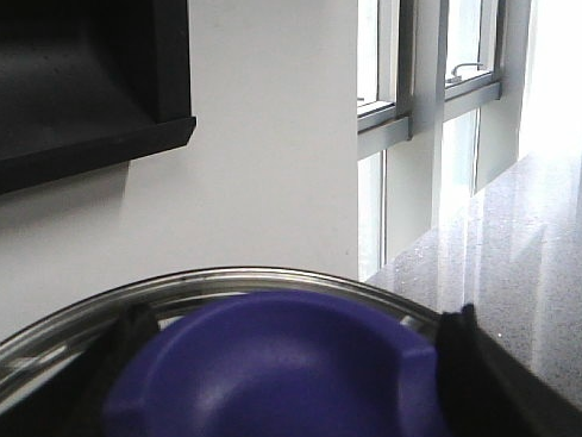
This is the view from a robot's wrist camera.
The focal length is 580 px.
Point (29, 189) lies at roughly 41.3 cm from the camera.
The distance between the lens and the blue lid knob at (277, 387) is 10.5 cm.
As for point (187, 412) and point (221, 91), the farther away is point (221, 91).
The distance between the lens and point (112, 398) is 8.8 cm.
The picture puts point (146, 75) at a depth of 40.3 cm.
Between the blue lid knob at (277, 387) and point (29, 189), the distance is 35.9 cm.
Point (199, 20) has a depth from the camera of 51.0 cm.
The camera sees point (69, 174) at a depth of 36.9 cm.
